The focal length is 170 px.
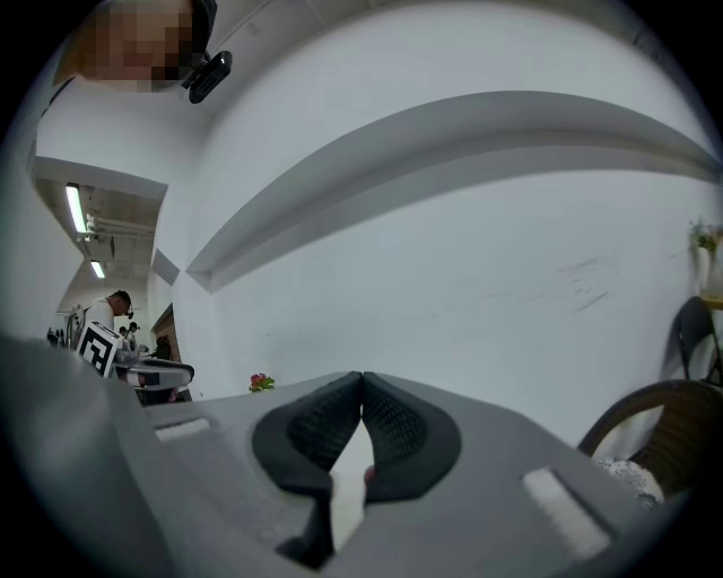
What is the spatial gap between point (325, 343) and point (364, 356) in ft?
0.445

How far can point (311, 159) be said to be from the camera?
377mm

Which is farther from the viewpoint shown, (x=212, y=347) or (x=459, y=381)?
(x=212, y=347)

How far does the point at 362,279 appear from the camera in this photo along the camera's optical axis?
19.09 inches

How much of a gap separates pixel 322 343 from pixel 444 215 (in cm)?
52.5

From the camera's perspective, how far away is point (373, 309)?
0.471 metres

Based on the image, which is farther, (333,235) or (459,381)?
(333,235)

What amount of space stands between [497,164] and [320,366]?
82.3cm

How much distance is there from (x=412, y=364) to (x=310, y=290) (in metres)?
0.389

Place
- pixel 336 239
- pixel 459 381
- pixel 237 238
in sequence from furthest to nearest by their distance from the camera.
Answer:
pixel 237 238 → pixel 336 239 → pixel 459 381

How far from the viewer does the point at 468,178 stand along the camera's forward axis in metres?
0.371

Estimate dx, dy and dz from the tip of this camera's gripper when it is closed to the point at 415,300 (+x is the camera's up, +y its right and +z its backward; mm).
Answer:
(18, 140, -322)

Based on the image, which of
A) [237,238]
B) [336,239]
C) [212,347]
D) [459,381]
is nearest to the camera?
[459,381]

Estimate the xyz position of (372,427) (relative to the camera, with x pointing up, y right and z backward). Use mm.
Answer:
(-88, 5, -89)

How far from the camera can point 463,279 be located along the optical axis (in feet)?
1.256

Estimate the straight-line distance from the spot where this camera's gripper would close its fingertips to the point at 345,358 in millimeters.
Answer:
433

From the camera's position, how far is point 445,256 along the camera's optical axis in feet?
1.312

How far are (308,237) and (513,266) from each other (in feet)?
1.996

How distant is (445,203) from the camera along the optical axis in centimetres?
39.7

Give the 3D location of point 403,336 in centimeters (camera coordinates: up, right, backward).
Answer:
(-13.3, 10.7, -43.7)

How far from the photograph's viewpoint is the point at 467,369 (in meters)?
0.373

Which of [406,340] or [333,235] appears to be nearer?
[406,340]

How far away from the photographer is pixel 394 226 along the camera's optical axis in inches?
17.70

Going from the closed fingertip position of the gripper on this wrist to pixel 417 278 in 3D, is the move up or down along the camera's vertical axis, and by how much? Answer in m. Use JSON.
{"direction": "up", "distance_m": 0.076}

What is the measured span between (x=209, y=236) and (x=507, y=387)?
46.29 inches

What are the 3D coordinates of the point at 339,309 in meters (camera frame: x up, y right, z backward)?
(-0.069, -0.073, -0.511)

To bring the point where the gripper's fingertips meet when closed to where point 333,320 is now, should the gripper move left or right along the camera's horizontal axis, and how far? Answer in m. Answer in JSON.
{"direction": "left", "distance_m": 0.085}
